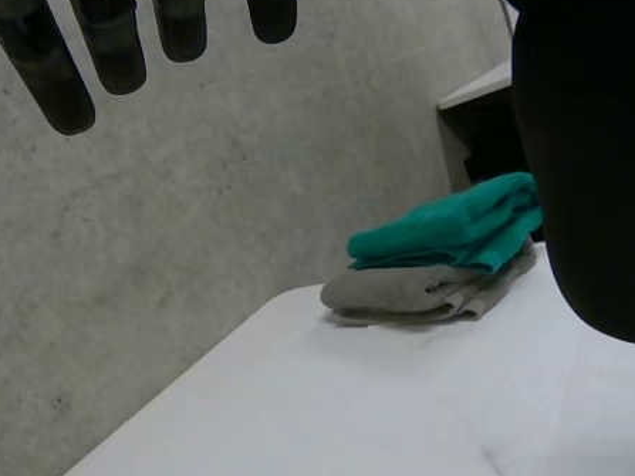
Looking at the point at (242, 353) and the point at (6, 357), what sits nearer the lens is the point at (6, 357).
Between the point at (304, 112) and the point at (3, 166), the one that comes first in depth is the point at (3, 166).
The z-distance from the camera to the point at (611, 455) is 36 centimeters.
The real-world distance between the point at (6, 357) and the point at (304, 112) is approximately 77 centimeters.
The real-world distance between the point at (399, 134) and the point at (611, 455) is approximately 124 centimeters.
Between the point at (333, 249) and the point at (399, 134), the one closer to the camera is the point at (333, 249).
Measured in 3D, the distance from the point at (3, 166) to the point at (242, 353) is 39 centimeters.
